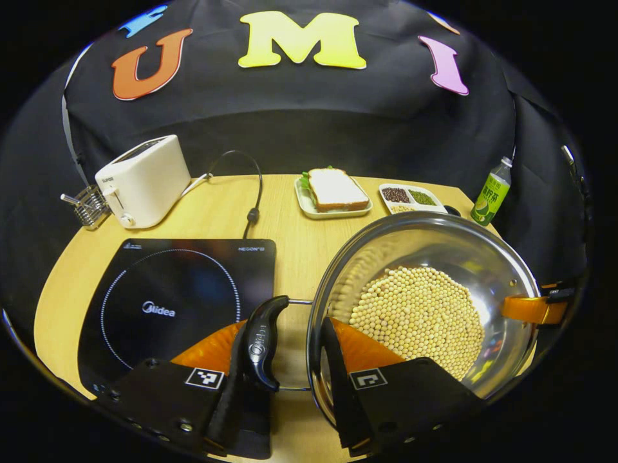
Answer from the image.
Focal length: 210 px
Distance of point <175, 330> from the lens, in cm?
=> 15.3cm
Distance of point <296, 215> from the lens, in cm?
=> 38.2cm
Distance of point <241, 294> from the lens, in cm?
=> 20.2cm
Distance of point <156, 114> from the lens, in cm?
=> 36.6cm
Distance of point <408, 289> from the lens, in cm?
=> 19.4cm
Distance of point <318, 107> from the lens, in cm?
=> 45.1cm
